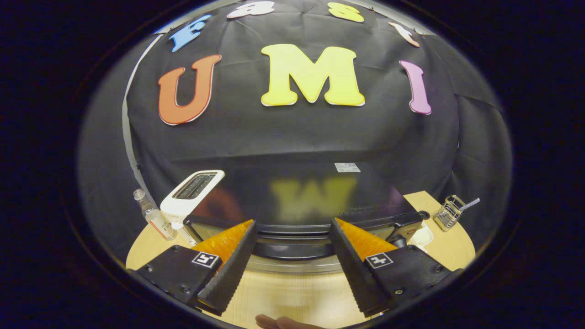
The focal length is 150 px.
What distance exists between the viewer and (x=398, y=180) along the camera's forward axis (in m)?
0.536

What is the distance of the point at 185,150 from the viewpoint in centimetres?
45.5

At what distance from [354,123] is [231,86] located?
441mm

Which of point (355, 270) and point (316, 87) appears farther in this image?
point (316, 87)

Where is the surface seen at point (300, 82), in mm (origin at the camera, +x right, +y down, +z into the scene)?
(10, -304, 397)

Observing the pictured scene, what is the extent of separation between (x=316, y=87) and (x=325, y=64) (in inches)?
4.47

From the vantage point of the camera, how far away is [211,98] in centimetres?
39.0

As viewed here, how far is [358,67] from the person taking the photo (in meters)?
0.366

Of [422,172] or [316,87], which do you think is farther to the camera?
[422,172]

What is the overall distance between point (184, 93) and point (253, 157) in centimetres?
41.9

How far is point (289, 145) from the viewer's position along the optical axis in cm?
47.9

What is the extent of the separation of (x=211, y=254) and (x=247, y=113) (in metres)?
0.457

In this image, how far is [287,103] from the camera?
0.422 meters

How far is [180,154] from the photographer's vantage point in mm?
459

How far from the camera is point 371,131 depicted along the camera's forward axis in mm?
462

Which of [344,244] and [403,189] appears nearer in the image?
[344,244]

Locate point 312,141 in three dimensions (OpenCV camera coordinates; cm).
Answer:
(5.3, -9.4, 47.6)
